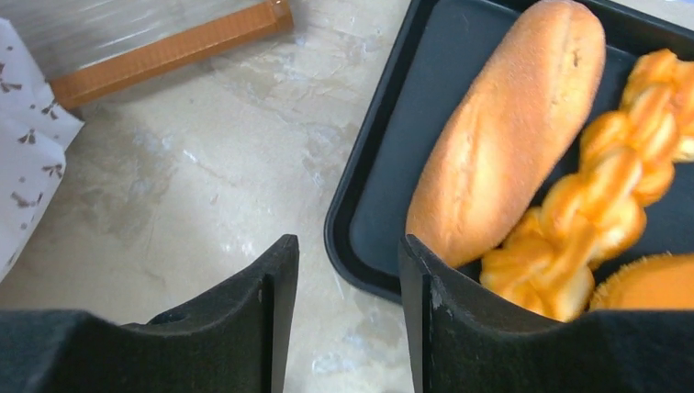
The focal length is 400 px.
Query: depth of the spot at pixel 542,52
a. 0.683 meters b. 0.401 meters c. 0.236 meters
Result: c
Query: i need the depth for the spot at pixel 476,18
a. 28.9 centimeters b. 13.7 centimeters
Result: a
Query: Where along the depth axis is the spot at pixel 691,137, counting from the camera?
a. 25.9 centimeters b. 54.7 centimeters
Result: a
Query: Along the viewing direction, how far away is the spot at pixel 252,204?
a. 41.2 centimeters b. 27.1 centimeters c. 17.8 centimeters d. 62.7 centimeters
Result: b
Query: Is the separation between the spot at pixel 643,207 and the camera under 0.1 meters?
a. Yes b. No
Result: b
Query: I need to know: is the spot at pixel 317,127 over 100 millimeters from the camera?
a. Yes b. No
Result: a
